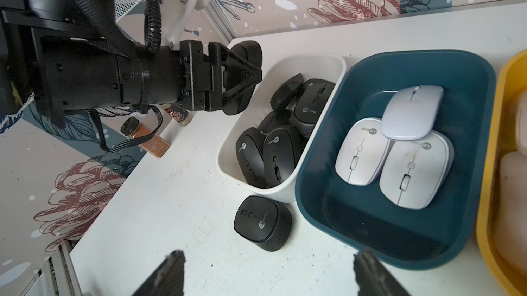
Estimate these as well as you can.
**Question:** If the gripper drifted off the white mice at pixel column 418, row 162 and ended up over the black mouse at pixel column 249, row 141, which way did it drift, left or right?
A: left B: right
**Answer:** A

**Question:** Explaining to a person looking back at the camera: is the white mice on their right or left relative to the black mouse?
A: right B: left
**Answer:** B

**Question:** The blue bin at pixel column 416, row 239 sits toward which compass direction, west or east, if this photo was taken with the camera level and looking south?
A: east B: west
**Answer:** B

